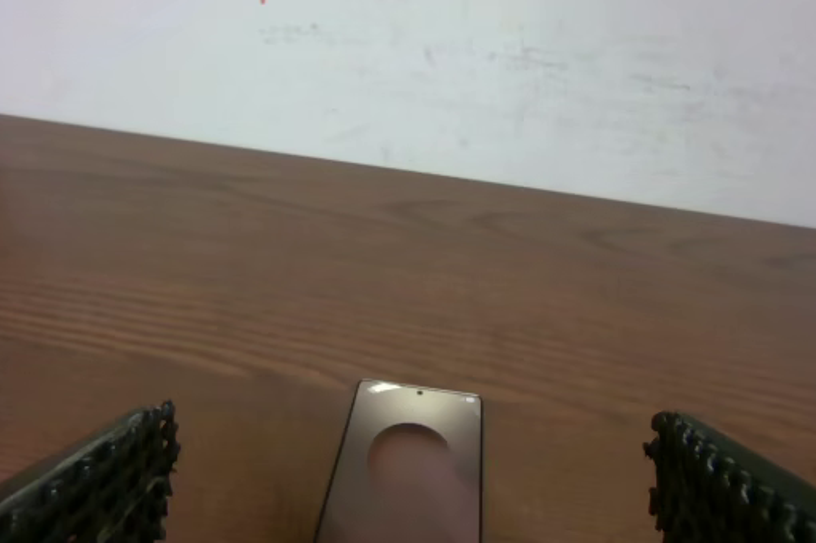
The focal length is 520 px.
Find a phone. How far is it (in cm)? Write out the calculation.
Position in the image: (406, 481)
Opposite edges: (337, 461), (481, 461)
Span in the image = 481 − 337 = 144 px
True span ≈ 7.8 cm
Depth = focal length × true span / span in the image = 520 × 7.8 / 144 = 28.2 cm
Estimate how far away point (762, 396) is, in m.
0.357
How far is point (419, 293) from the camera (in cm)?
41.1
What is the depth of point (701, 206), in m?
0.625
